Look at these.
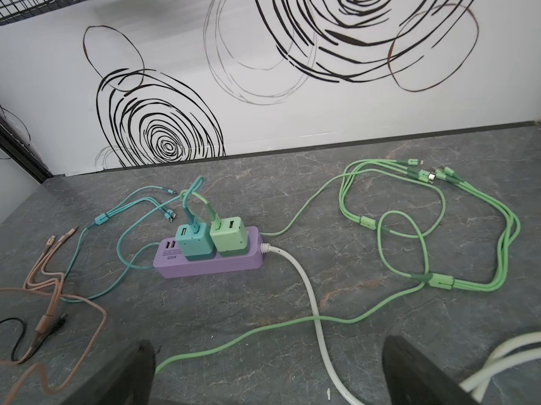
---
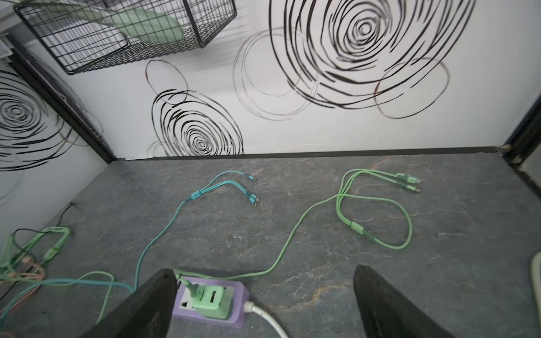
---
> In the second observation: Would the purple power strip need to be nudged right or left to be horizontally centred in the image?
right
